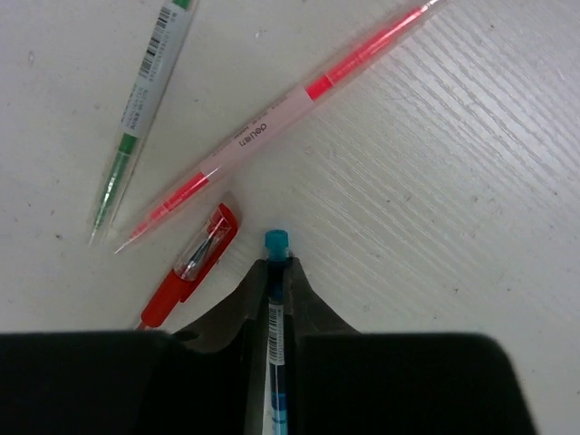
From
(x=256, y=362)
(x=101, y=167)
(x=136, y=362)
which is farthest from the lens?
(x=101, y=167)

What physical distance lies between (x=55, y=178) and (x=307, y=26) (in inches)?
4.65

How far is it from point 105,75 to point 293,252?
9.9cm

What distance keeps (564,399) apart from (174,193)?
191mm

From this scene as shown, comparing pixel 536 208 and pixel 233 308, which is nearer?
pixel 233 308

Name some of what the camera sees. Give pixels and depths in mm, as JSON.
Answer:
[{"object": "pens", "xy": [273, 127], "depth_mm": 130}]

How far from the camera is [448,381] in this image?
0.030 metres

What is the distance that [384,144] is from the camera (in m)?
0.132

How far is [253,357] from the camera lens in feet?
0.238

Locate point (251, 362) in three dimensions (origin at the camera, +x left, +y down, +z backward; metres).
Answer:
(0.008, 0.028, -0.069)

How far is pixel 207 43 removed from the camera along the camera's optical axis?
128mm

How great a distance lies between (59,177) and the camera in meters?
0.148

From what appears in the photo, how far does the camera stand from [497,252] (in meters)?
0.140

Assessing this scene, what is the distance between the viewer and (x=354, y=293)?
0.496 feet

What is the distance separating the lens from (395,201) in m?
0.138

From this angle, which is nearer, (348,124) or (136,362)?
(136,362)

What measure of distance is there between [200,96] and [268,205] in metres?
0.048

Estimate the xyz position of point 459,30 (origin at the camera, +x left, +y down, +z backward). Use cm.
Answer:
(-5.6, -6.4, -11.9)
